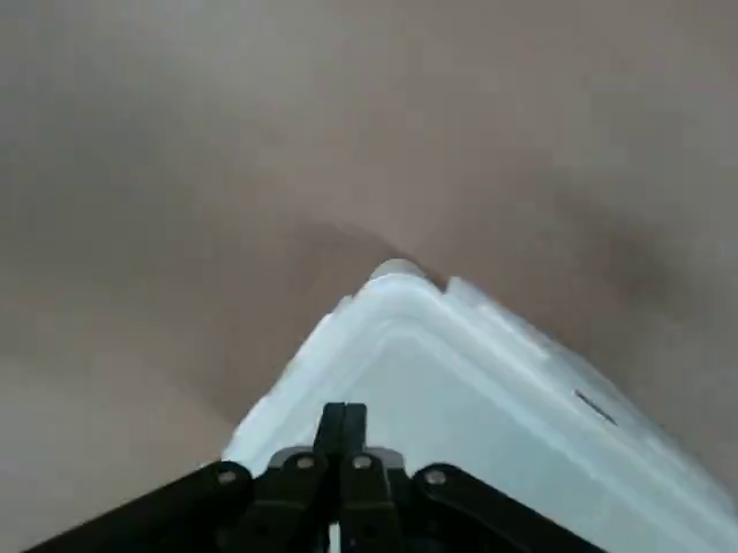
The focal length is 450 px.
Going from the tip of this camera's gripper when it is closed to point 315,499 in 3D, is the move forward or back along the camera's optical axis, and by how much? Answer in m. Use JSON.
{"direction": "back", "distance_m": 0.054}

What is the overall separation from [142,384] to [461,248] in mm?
244

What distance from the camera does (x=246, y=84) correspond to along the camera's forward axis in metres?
0.276

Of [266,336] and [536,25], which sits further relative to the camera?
[266,336]

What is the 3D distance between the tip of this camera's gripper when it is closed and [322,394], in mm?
23

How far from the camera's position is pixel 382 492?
9.5cm

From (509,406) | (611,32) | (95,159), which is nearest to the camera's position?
(509,406)

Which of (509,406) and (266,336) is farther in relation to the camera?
(266,336)

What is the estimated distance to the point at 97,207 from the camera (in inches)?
11.65

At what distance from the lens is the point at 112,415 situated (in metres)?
0.326

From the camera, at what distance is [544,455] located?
169 millimetres

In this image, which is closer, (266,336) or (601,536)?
(601,536)

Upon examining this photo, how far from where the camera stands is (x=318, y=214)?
0.951ft

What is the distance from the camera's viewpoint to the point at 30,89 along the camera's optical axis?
283 mm

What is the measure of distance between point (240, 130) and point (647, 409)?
1.080 feet

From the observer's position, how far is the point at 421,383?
165mm

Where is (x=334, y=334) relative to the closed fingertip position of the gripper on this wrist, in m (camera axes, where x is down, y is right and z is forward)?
(-0.030, -0.006, 0.026)

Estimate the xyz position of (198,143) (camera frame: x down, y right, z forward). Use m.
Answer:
(-0.089, -0.110, 0.284)

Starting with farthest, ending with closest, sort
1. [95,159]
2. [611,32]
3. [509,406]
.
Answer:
[95,159]
[611,32]
[509,406]

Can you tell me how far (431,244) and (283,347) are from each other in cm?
12.3

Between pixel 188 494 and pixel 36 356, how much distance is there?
30.0cm

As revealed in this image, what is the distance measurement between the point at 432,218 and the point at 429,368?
144mm

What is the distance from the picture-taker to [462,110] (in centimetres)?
27.3

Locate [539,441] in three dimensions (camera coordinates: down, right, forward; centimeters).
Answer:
(6.0, 6.4, 16.8)

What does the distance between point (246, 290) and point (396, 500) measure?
22.8cm

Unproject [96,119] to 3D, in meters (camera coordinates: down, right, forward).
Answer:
(-0.105, -0.176, 0.284)

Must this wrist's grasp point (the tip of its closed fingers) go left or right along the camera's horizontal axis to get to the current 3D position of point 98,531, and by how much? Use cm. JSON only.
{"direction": "left", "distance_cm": 4.4}
